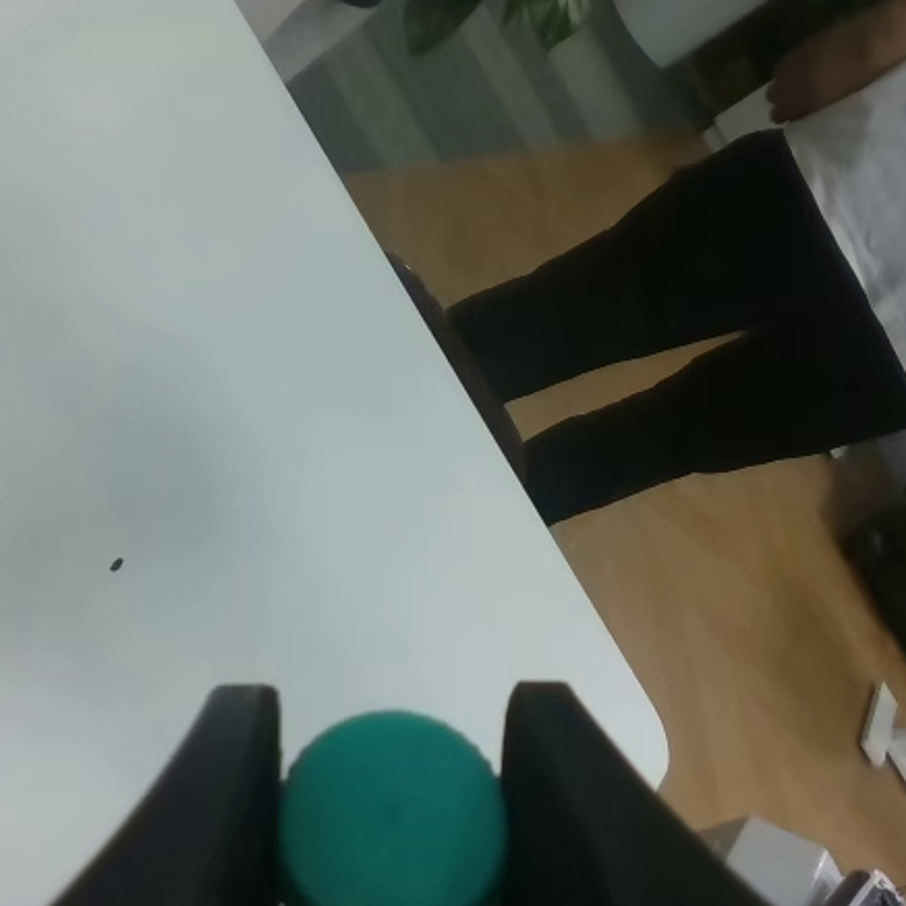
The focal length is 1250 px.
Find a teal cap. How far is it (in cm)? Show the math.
Position in the image: (392, 809)
Edges: (280, 835), (504, 835)
Size in the image = 504 − 280 = 224 px
True size ≈ 1.9 cm
Depth = focal length × true size ÷ size in the image = 1250 × 1.9 ÷ 224 = 10.6 cm
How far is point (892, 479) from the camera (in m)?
4.49
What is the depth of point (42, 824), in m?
0.47
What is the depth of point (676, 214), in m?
1.40
